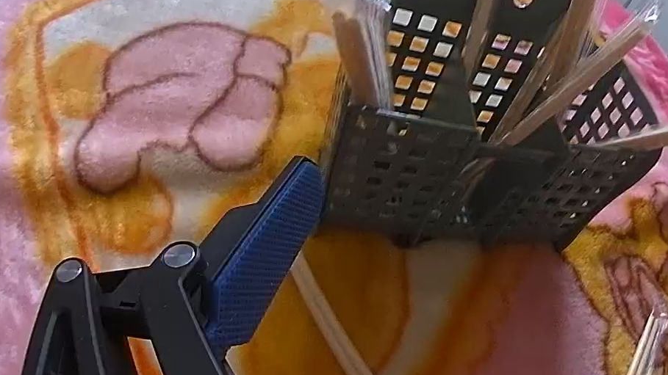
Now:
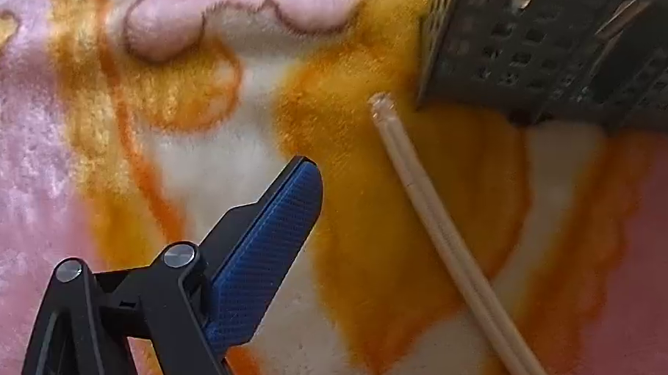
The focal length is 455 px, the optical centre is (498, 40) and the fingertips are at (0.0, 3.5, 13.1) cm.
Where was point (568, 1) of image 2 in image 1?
[425, 161]
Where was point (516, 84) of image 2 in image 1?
[395, 216]
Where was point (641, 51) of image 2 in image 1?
[499, 189]
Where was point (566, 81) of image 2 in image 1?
[436, 214]
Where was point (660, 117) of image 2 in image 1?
[532, 231]
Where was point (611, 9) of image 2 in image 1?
[461, 166]
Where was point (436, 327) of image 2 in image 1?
out of view
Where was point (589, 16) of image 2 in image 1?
[445, 171]
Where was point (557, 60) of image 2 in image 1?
[424, 200]
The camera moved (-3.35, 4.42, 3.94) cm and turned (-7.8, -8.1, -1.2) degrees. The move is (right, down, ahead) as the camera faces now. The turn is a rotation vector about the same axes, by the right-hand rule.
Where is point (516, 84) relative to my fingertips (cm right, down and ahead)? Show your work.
Match in image 1: (395, 216)
Lens distortion: too large to triangulate
Estimated depth ≈ 21.3 cm
Right of the camera = (x − centre x) × depth / focal length = (516 − 498) × 21.3 / 455 = 0.8 cm
Down from the camera = (y − centre y) × depth / focal length = (84 − 40) × 21.3 / 455 = 2.1 cm
Offset = (right, down, depth) − fingertips = (0.8, 2.1, 21.3) − (0.0, 3.5, 13.1) = (0.8, -1.4, 8.2) cm
Would closing now pinch that exact spot? no
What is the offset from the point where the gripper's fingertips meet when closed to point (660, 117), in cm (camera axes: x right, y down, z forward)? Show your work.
Match in image 1: (532, 231)
Lens distortion: too large to triangulate
Estimated depth ≈ 24.8 cm
Right of the camera ≈ 9.4 cm
Down from the camera ≈ 4.5 cm
Offset = (right, down, depth) − fingertips = (9.4, 4.5, 24.8) − (0.0, 3.5, 13.1) = (9.4, 1.0, 11.7) cm
Would closing now pinch that exact spot? no
